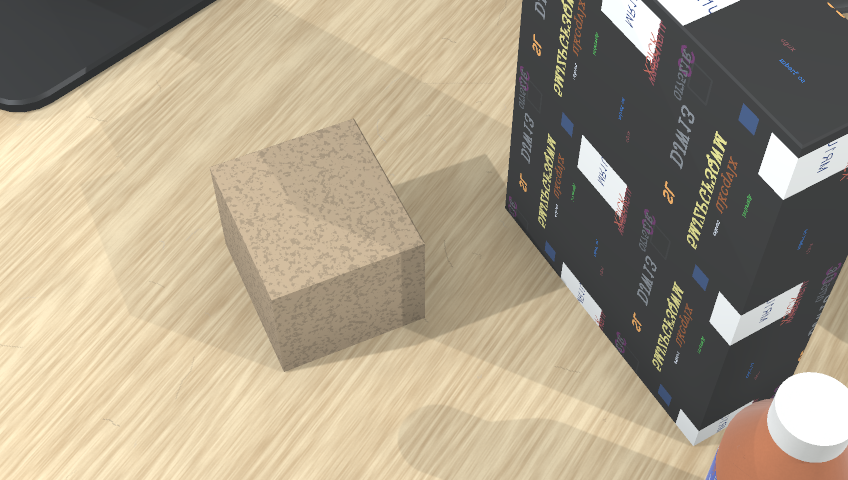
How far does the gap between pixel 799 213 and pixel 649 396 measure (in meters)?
0.173

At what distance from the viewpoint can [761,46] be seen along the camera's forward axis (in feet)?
1.477

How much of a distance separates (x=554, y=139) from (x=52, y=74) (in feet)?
0.999

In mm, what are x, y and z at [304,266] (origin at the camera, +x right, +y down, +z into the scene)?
(-54, 12, 577)

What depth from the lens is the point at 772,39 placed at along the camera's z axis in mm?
452

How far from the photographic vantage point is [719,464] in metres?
0.495

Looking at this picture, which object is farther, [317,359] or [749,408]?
[317,359]

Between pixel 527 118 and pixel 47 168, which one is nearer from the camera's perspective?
pixel 527 118

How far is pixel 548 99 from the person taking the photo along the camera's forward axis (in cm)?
57.6

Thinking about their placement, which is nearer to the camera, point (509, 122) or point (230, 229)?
point (230, 229)

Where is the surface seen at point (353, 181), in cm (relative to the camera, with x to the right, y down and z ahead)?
(-3.3, -2.8, 60.6)

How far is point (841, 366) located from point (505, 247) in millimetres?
175

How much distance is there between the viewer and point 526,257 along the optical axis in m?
0.658

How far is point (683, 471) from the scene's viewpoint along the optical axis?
0.587 metres

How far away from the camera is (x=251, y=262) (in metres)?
0.588

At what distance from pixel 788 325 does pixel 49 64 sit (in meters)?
0.432

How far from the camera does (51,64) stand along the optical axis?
2.382 ft

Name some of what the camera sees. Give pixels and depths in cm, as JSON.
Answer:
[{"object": "box", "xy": [321, 243], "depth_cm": 58.4}]
